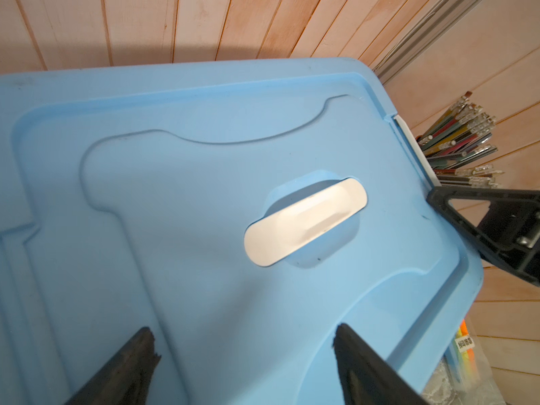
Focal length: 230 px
Question: To pick up the white handle @ 287,230, how wide is it across?
Answer: My estimate is 1 inch.

Question: What is the depth value of the lid @ 109,176?
Answer: 4 inches, roughly.

